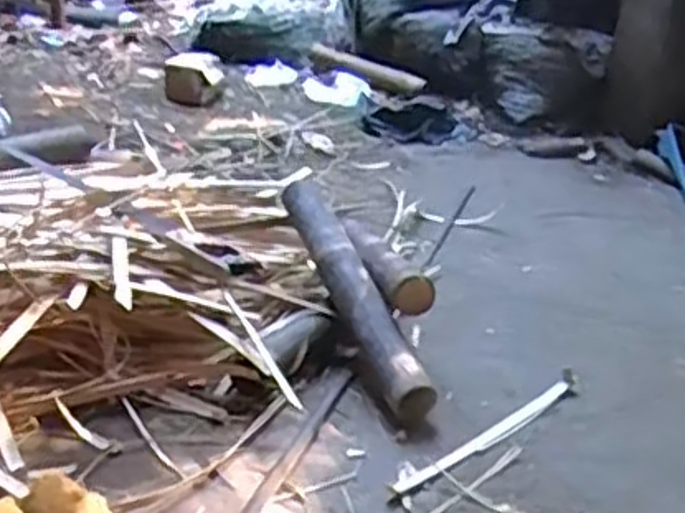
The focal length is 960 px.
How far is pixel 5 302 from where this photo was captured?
4.561ft

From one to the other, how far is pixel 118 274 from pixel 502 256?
3.122 ft

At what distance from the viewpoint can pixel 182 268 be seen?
5.359 ft

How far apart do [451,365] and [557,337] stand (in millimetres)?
235

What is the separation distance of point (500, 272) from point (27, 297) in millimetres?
974

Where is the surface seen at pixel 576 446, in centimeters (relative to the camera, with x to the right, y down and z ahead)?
(34.4, 27.9, 141.1)

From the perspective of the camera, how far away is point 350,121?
2804 mm

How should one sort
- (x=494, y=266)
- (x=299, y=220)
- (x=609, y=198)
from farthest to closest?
1. (x=609, y=198)
2. (x=494, y=266)
3. (x=299, y=220)

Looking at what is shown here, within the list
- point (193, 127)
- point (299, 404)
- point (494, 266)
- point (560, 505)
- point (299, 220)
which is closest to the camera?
point (560, 505)

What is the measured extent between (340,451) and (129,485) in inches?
11.90

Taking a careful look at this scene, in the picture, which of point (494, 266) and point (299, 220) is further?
point (494, 266)

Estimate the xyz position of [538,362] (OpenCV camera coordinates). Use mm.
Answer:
(334, 180, 1635)

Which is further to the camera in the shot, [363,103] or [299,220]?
[363,103]

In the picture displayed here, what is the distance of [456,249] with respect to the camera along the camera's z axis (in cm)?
206.3

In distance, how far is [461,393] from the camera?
1.528 metres

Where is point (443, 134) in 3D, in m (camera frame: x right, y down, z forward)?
(0.286, -0.348, 2.736)

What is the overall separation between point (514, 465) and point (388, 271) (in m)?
0.406

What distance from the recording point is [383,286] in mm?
1593

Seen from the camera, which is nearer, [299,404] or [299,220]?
[299,404]

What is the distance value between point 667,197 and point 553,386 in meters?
1.030

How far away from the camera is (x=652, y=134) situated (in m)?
2.655

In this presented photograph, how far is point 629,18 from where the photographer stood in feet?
8.822

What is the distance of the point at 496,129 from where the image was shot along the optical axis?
9.282 feet
